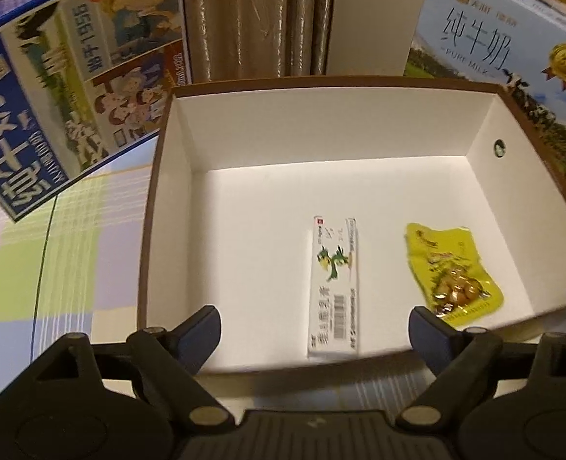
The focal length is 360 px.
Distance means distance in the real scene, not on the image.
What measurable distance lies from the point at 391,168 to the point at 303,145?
0.356 ft

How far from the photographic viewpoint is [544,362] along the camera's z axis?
0.07m

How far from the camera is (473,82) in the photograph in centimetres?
32.3

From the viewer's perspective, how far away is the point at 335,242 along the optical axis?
0.32m

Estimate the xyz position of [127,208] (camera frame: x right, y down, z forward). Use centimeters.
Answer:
(-17.1, -2.3, 37.3)

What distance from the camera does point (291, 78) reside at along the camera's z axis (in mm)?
313

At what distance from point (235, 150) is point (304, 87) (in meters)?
0.10

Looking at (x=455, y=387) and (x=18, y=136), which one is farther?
(x=18, y=136)

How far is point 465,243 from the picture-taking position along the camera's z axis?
342mm

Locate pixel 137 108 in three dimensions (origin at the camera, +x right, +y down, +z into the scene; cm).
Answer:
(-17.1, -13.9, 38.3)

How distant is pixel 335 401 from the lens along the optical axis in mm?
272

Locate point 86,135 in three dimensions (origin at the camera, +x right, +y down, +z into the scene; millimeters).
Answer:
(-224, -104, 358)

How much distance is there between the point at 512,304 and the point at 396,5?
2.431 ft

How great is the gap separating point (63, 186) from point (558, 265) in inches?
21.29

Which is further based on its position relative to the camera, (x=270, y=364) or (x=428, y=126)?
(x=428, y=126)

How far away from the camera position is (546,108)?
0.34m

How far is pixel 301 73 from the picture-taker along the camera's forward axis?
4.402 feet

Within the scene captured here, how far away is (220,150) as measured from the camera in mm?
375

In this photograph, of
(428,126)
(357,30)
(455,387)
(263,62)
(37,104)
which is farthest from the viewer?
(263,62)

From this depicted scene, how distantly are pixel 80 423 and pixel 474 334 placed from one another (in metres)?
0.10

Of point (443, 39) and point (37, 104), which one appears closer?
point (37, 104)

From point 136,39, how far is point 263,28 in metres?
1.08

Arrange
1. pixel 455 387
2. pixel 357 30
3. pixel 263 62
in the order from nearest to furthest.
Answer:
1. pixel 455 387
2. pixel 357 30
3. pixel 263 62
